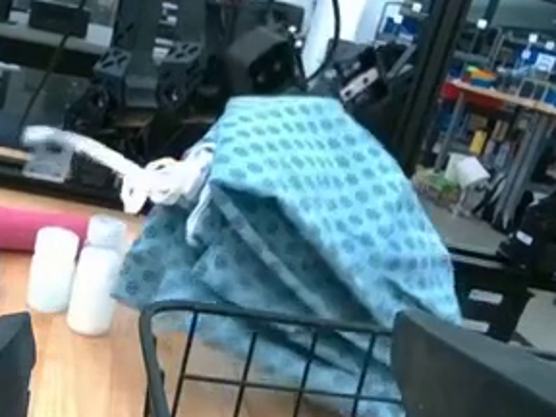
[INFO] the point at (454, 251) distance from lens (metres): 0.883
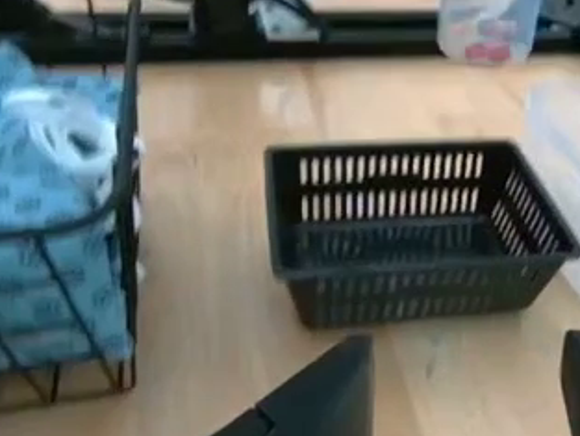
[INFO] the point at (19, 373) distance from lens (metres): 0.303
